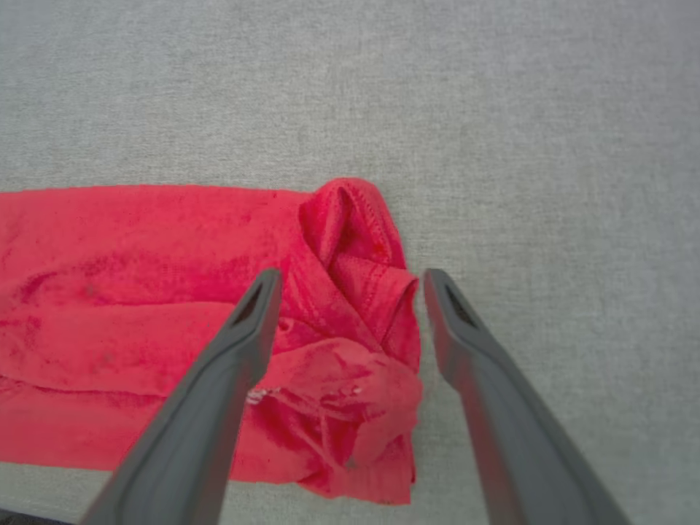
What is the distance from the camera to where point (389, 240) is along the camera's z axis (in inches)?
6.48

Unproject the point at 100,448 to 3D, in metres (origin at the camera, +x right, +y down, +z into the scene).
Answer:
(-0.122, 0.091, 0.170)

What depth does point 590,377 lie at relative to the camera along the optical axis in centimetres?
15.6

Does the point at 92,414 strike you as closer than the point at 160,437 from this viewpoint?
No

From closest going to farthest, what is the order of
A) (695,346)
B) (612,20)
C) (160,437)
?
(160,437)
(695,346)
(612,20)

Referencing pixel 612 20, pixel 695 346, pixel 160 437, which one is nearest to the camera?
pixel 160 437

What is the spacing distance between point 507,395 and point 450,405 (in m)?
0.100

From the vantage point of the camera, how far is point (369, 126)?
0.186m

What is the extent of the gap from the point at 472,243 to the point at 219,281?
12.2cm

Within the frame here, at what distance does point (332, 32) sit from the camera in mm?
204

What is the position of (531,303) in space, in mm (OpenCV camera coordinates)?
(82, 19, 162)

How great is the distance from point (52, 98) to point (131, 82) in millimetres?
58

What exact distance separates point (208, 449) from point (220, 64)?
0.215 meters

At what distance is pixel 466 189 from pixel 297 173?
8.5 centimetres

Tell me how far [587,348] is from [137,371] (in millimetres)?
207

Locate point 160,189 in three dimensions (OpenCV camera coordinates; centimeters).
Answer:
(-10.2, -4.0, 18.9)

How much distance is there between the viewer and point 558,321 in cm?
16.0

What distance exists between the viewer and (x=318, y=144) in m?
0.186

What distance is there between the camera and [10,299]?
179mm

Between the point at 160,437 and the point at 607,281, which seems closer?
the point at 160,437

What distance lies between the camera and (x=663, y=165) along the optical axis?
16.6 centimetres

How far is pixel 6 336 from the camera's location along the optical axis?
0.176 metres

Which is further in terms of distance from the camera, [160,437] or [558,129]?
[558,129]
